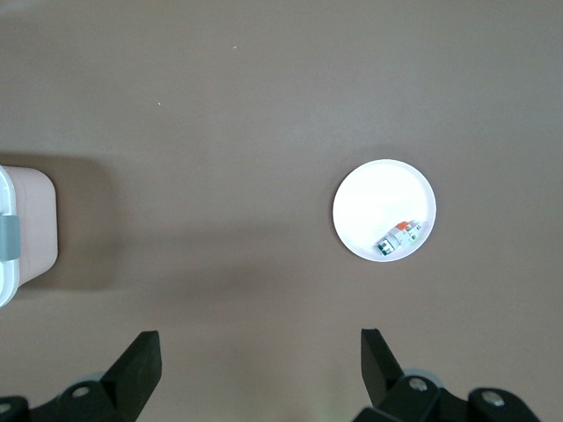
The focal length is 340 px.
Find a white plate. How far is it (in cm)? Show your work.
Pixel: (369, 211)
Opposite edges: (332, 210), (435, 210)
Apparent size = 435 - 332 = 103 px
Actual size ≈ 18.6 cm
Distance from the camera = focal length * actual size / apparent size = 340 * 18.6 / 103 = 61.4 cm
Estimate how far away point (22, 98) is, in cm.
60.3
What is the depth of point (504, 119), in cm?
59.9
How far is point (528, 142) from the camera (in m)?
0.60
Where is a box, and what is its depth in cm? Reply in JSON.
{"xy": [22, 232], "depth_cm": 51.0}
